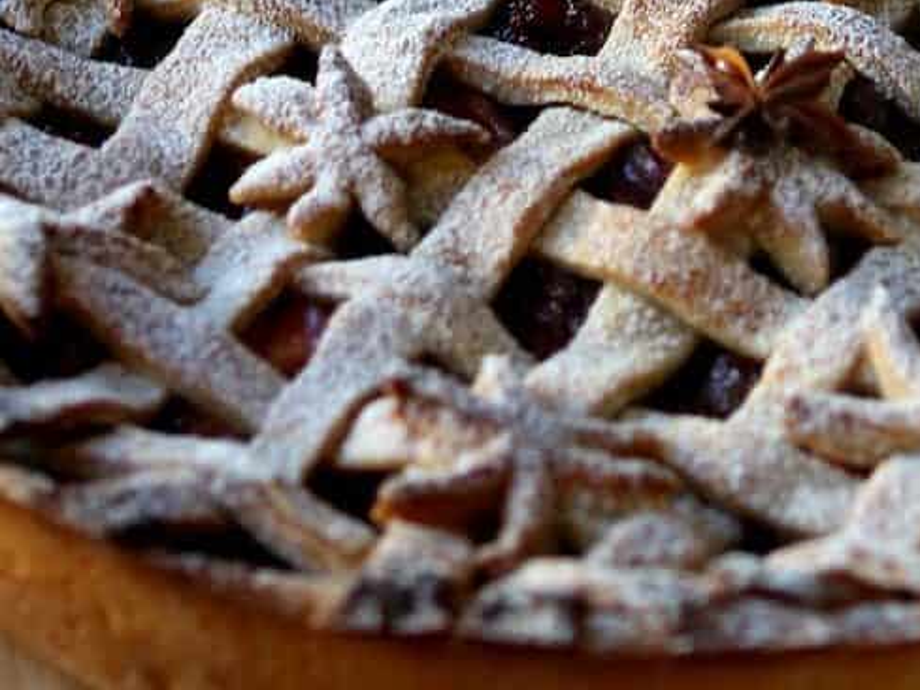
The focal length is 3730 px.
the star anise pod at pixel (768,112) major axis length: 39 millimetres.
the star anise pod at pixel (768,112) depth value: 620 millimetres.
